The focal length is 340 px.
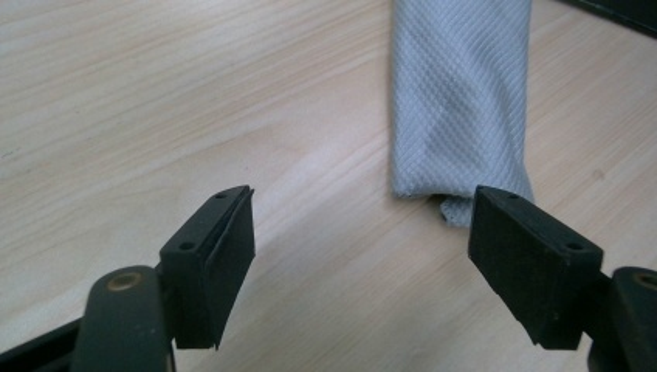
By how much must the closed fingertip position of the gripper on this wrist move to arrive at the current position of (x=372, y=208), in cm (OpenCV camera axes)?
(1.0, 0.2, 3.4)

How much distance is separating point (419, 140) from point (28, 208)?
161mm

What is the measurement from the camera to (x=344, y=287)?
135 millimetres

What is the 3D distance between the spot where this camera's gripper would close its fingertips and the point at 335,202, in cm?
3.3

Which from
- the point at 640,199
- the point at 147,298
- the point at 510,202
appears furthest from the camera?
the point at 640,199

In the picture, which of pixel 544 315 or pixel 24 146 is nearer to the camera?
pixel 544 315

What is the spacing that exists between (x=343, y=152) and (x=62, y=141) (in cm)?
11.8

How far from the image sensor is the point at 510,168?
0.132 metres

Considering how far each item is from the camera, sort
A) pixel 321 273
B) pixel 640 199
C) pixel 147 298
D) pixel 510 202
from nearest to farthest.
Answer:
pixel 147 298
pixel 510 202
pixel 321 273
pixel 640 199

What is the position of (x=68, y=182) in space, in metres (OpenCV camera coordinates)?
(-0.104, -0.002, 0.134)

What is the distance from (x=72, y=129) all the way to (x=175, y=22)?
0.230 feet

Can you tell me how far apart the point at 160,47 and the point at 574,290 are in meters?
0.181

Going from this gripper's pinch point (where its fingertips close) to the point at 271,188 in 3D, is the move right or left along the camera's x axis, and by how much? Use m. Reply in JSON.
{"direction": "left", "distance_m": 0.034}

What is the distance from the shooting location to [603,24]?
0.675ft

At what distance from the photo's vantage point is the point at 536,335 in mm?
72

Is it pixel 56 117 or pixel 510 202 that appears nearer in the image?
pixel 510 202

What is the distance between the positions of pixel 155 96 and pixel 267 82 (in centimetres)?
5.0

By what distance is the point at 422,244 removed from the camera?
14.5 centimetres

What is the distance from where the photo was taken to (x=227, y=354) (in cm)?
12.2

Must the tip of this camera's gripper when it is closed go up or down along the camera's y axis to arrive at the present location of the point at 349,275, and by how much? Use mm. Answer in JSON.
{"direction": "down", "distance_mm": 29}

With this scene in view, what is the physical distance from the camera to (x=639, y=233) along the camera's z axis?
16.0 cm

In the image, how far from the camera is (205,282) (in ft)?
0.221

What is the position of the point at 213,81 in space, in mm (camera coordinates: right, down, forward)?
(-54, -49, 157)

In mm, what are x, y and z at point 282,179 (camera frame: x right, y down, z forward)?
(-20, -3, 146)

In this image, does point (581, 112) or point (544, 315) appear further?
point (581, 112)

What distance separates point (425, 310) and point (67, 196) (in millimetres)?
150

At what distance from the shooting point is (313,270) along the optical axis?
5.32 inches
